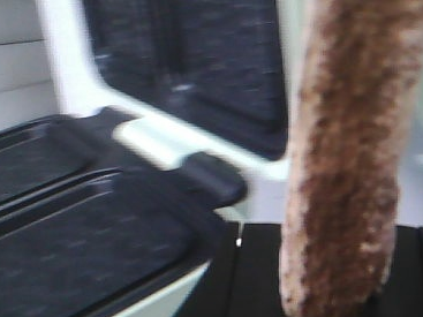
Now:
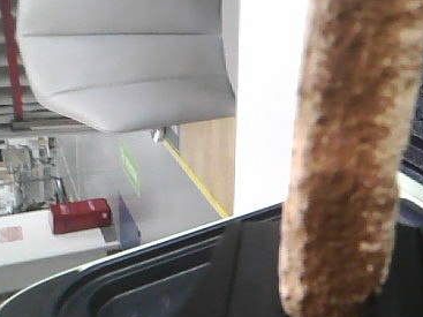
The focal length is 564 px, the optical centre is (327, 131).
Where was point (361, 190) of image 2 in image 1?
moved
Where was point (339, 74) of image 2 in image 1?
moved
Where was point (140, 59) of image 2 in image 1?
[7, 67]
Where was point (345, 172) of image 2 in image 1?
moved
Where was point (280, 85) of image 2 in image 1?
[81, 55]
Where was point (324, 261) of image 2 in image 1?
moved
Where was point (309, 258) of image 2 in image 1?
moved
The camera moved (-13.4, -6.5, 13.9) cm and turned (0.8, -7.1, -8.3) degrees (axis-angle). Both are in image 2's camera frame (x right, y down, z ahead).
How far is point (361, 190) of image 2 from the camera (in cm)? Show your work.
Match in image 1: it moved, so can't triangulate
Depth by eye ≈ 8.1 cm
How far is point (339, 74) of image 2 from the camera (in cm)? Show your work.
Match in image 1: it moved, so can't triangulate
Depth by eye ≈ 7.5 cm
